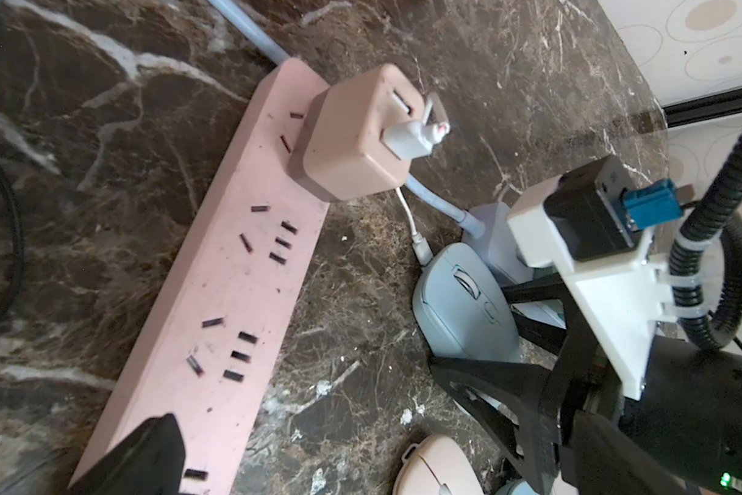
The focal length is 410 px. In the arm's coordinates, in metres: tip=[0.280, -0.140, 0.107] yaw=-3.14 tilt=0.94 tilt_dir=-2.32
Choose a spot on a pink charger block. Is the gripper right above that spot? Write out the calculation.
Pink charger block: at (356, 133)
Going straight down, the gripper lands at: (236, 385)
Gap right in the picture ≈ 0.020 m
Gap up in the picture ≈ 0.082 m
Picture right, in the arm's axes = (cos(yaw), sin(yaw)) = (cos(-3.14), sin(-3.14)) = (-1.000, -0.002)
Picture up, in the arm's axes = (-sin(yaw), cos(yaw)) = (0.002, -1.000)
Move = gap right × picture right + gap up × picture up = 0.020 × (-1.000, -0.002) + 0.082 × (0.002, -1.000) = (-0.020, -0.082) m
Target = tip + move = (0.280, -0.140) + (-0.020, -0.082) = (0.260, -0.222) m
Distance to move = √((-0.020)² + (-0.082)²) = 0.084 m
Lined up (within 0.02 m)? 0.084 ≥ 0.02, so no
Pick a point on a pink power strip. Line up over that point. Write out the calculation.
Pink power strip: at (228, 286)
Going straight down, the gripper lands at: (236, 385)
Gap right in the picture ≈ -0.004 m
Gap up in the picture ≈ 0.033 m
Picture right, in the arm's axes = (cos(yaw), sin(yaw)) = (cos(-3.14), sin(-3.14)) = (-1.000, -0.002)
Picture up, in the arm's axes = (-sin(yaw), cos(yaw)) = (0.002, -1.000)
Move = gap right × picture right + gap up × picture up = -0.004 × (-1.000, -0.002) + 0.033 × (0.002, -1.000) = (0.004, -0.033) m
Target = tip + move = (0.280, -0.140) + (0.004, -0.033) = (0.284, -0.173) m
Distance to move = √(0.004² + (-0.033)²) = 0.033 m
Lined up before the move (within 0.02 m)? 0.033 ≥ 0.02, so no
